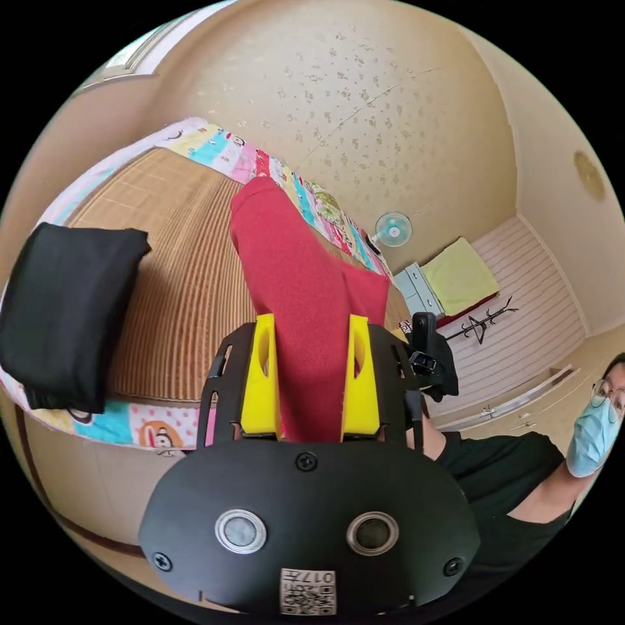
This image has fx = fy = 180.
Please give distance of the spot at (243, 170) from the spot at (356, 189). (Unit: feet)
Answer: 4.1
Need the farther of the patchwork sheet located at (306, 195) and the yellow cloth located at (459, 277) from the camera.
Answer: yellow cloth
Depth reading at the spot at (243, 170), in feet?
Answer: 2.5
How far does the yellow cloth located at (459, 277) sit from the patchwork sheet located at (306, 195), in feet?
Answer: 8.1
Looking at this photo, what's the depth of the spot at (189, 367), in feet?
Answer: 1.0
